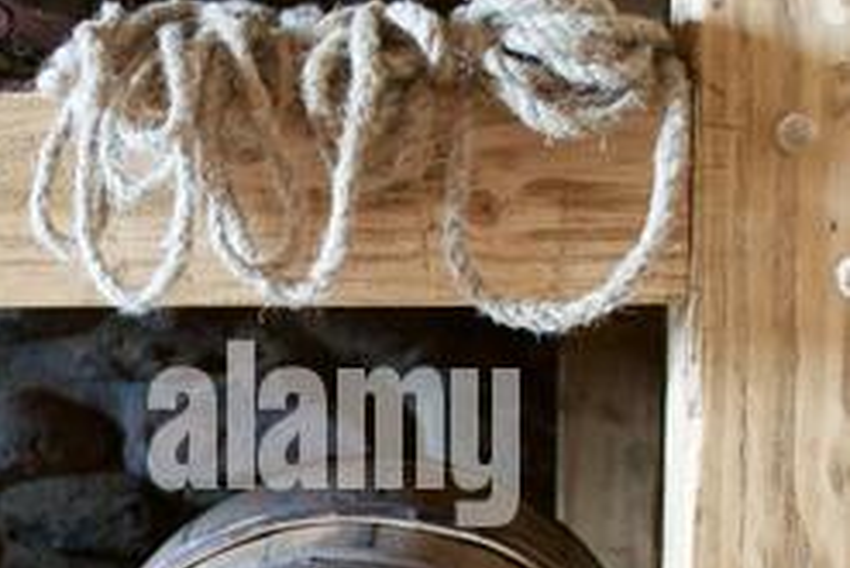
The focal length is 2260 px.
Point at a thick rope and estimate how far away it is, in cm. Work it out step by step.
Position in the image: (342, 98)
Opposite edges: (39, 160), (686, 104)
Size in the image = sqrt((686 - 39)^2 + (160 - 104)^2) = 649 px
True size ≈ 38.0 cm
Depth = focal length * true size / size in the image = 2260 * 38.0 / 649 = 132.3 cm
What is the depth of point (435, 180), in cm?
137.2
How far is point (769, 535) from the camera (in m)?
1.384
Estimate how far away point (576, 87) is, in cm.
132.6
